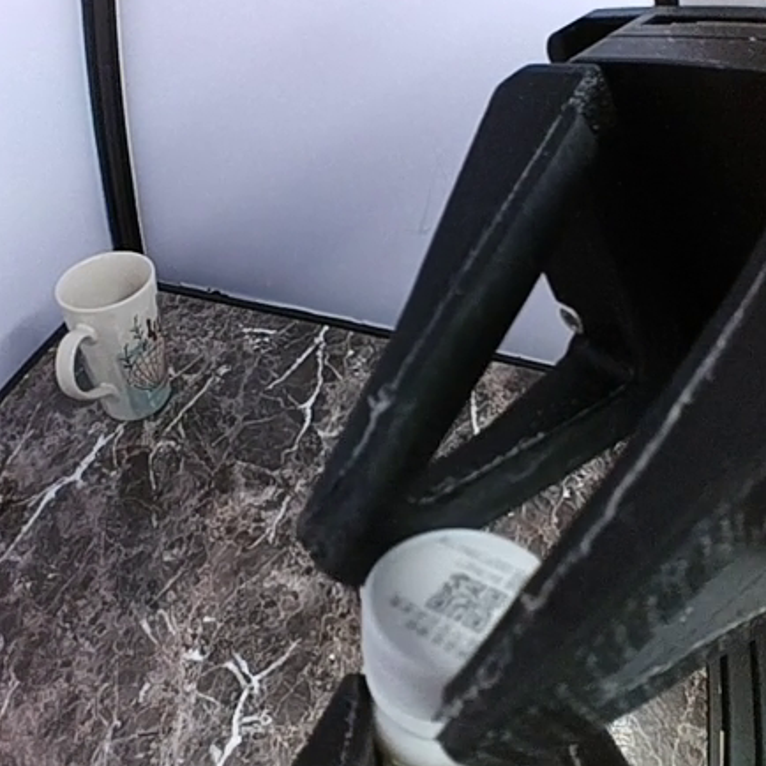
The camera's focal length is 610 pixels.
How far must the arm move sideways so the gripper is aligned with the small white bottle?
Left: 3 millimeters.
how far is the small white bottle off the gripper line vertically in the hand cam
Up: 32 millimeters.
